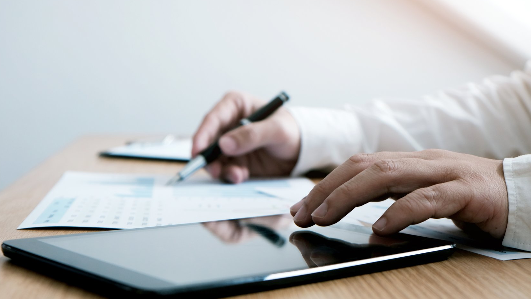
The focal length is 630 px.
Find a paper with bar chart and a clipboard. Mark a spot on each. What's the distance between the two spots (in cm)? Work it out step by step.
Paper with bar chart: at (156, 202), depth ≈ 45.4 cm
Clipboard: at (154, 149), depth ≈ 72.3 cm
Difference across the image ≈ 7.4 cm
Depth difference = 72.3 − 45.4 = 26.9 cm
Distance = √(difference across the image² + depth difference²) = √(7.4² + 26.9²) = 27.9 cm
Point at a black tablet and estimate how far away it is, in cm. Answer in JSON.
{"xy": [216, 257], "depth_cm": 32.7}
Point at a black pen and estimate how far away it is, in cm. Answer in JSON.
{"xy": [215, 147], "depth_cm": 56.8}
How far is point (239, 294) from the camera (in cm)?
30.9
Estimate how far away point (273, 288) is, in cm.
31.5
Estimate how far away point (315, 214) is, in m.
0.372
